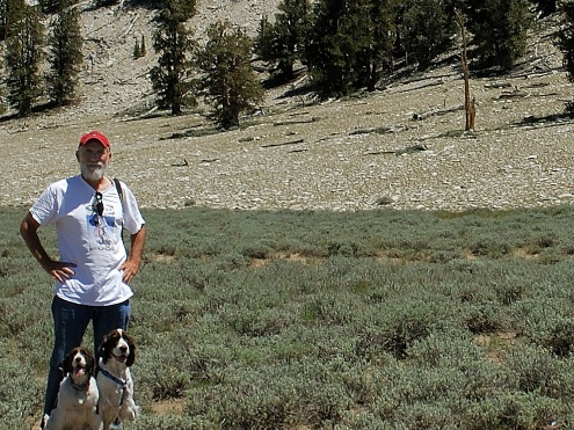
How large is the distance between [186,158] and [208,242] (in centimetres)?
2290

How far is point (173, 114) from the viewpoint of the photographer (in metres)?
62.7

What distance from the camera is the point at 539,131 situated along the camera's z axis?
34929mm

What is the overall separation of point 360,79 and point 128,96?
85.1 feet

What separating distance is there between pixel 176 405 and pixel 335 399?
1.55 m

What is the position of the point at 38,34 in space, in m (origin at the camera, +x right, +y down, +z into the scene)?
(-24.58, -17.92, 72.65)

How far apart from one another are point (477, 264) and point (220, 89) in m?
40.6

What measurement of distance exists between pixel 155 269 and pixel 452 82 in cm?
4464

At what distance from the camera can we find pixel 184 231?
64.8 feet

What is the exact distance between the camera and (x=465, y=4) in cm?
6051

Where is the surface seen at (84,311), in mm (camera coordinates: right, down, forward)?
(-1581, 748, 5753)

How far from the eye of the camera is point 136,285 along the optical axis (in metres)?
12.2

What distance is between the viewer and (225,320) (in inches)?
380

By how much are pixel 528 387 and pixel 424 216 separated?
14.8 metres

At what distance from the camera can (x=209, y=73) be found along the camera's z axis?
53051mm

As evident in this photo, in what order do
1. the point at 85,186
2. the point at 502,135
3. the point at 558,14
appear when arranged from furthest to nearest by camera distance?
1. the point at 558,14
2. the point at 502,135
3. the point at 85,186

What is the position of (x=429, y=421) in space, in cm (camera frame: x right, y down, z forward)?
(111, 160, 575)

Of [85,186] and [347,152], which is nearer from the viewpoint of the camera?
[85,186]

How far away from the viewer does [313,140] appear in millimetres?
40559

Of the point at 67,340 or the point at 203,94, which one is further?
the point at 203,94

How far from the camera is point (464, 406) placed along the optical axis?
239 inches

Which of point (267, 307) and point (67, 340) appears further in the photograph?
point (267, 307)

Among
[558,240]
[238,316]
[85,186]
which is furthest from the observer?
[558,240]
